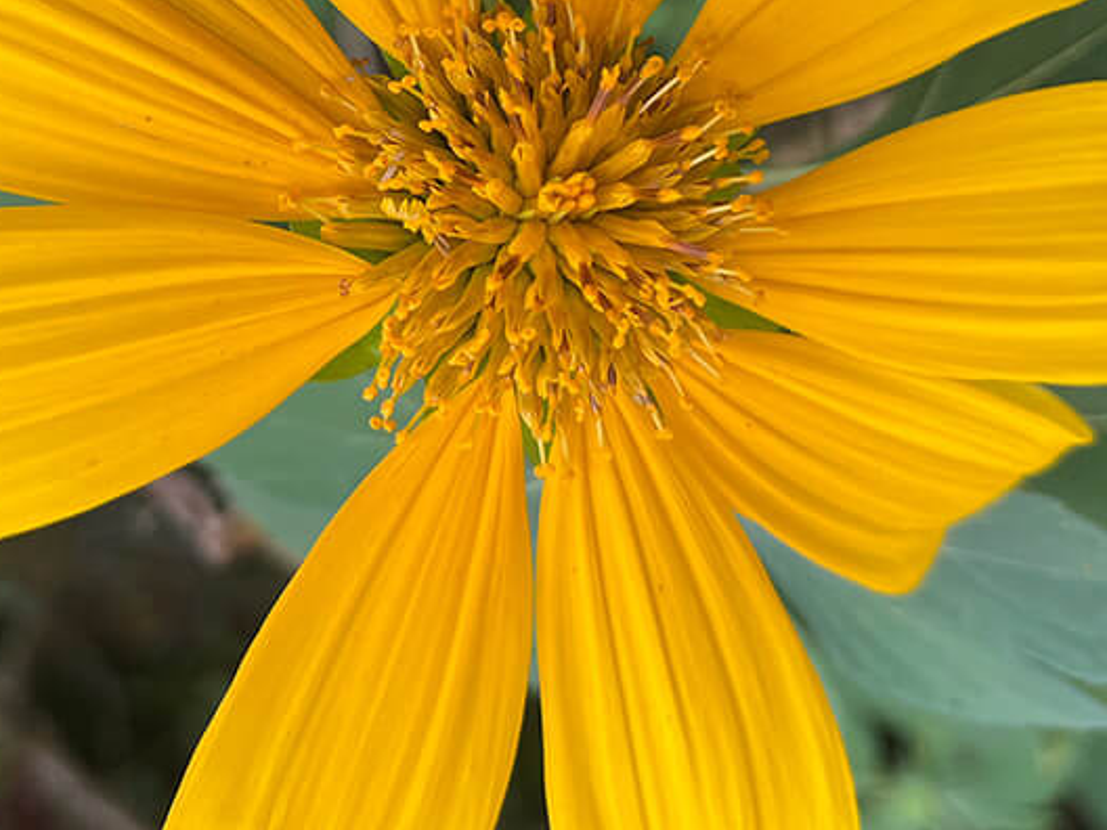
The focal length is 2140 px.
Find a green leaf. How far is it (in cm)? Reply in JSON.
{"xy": [1001, 617], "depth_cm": 16.5}
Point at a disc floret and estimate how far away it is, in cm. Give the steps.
Position in the image: (548, 210)
Endpoints: (514, 13), (583, 416)
Span in the image = √((583 - 514)² + (416 - 13)²) = 409 px
True span ≈ 3.2 cm
Depth = focal length · true span / span in the image = 2140 · 3.2 / 409 = 16.7 cm
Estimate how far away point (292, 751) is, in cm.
15.5
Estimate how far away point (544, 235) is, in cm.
17.2
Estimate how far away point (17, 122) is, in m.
0.16
